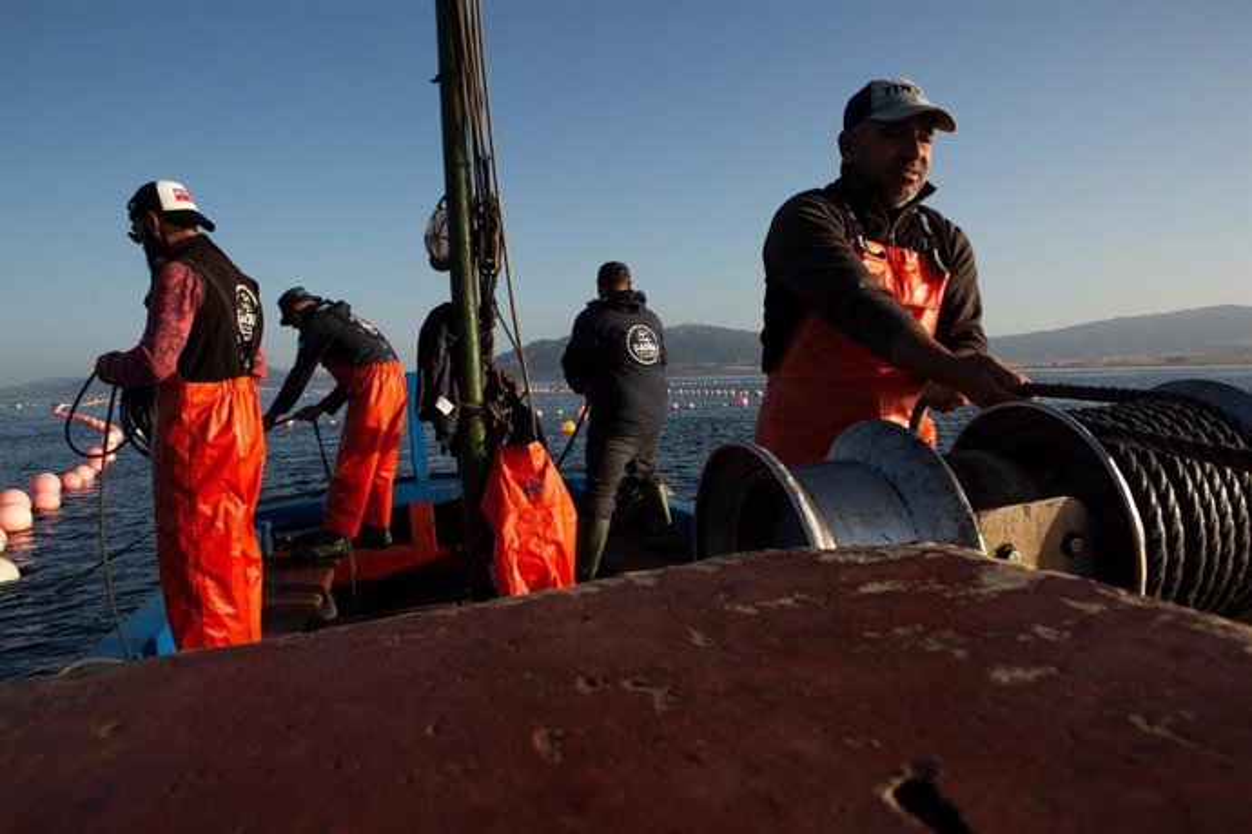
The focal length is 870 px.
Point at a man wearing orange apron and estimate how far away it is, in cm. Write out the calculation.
Position in the image: (198, 419)
Endpoints: (176, 184), (220, 644)
Span in pixels = √((220 − 176)² + (644 − 184)²) = 462 px
Actual span ≈ 160.0 cm
Depth = focal length × actual span / span in pixels = 870 × 160.0 / 462 = 301.3 cm
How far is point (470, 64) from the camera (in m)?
3.27
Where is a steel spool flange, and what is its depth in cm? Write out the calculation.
Position in the image: (833, 497)
Endpoints: (695, 501), (960, 490)
Span in pixels = √((960 − 695)² + (501 − 490)²) = 265 px
Actual span ≈ 48.3 cm
Depth = focal length × actual span / span in pixels = 870 × 48.3 / 265 = 158.6 cm
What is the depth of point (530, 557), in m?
3.60
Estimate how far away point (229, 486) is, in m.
3.05
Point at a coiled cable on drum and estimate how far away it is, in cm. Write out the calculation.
Position in the image: (1180, 490)
Endpoints: (1127, 390), (1243, 610)
Span in pixels = √((1243 − 1127)² + (610 − 390)²) = 249 px
Actual span ≈ 45.5 cm
Depth = focal length × actual span / span in pixels = 870 × 45.5 / 249 = 159.0 cm
